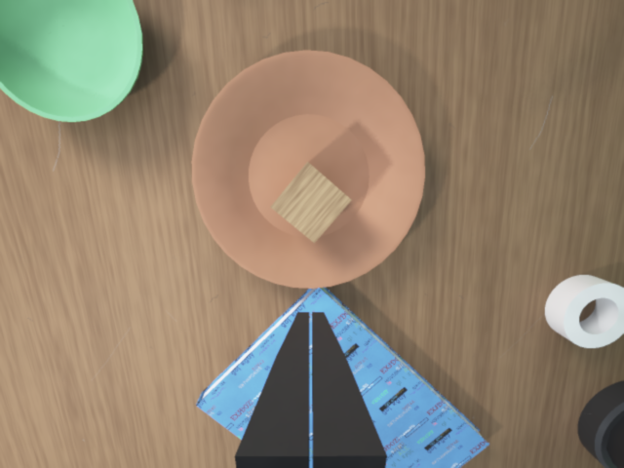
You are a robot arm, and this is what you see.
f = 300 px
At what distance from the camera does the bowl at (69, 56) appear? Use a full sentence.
The estimated depth of the bowl at (69, 56) from the camera is 20.3 cm.
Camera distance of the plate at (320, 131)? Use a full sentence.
In camera coordinates, the plate at (320, 131) has a depth of 21.7 cm.
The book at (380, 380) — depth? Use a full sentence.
The book at (380, 380) sits 24.9 cm from the camera.
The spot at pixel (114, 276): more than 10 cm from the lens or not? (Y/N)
Y
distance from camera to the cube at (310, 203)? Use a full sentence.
Looking through the camera, the cube at (310, 203) is about 19.1 cm away.
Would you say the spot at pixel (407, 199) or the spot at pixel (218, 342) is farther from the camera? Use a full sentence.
Checking the spot at pixel (407, 199) against the spot at pixel (218, 342), the farther from the camera turns out to be the spot at pixel (218, 342).
